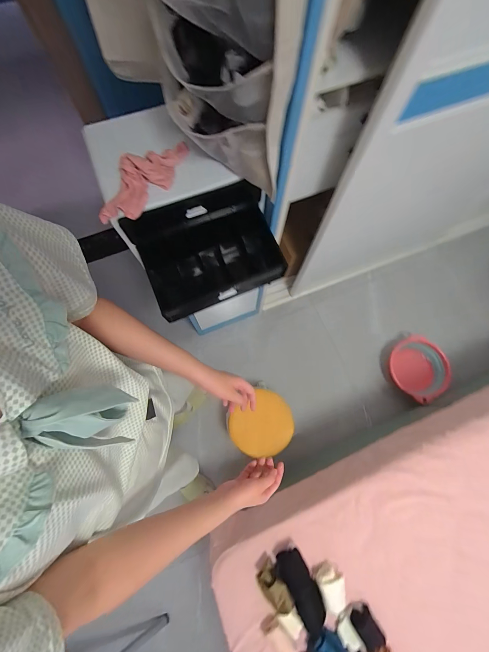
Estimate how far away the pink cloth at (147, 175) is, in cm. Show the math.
Opposite edges: (101, 221), (185, 143)
True size ≈ 23.1 cm
Size in the image = √((185 - 101)² + (221 - 143)²) = 115 px
Focal length ≈ 280 px
Depth = focal length · true size / size in the image = 280 · 23.1 / 115 = 56.2 cm
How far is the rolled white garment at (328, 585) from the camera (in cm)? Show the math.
Opposite edges: (322, 561), (342, 611)
True size ≈ 12.7 cm
Size in the image = √((342 - 322)² + (611 - 561)²) = 54 px
Depth = focal length · true size / size in the image = 280 · 12.7 / 54 = 65.9 cm
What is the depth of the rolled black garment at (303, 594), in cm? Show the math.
Opposite edges: (279, 551), (321, 635)
True size ≈ 22.3 cm
Size in the image = √((321 - 279)² + (635 - 551)²) = 94 px
Depth = focal length · true size / size in the image = 280 · 22.3 / 94 = 66.4 cm
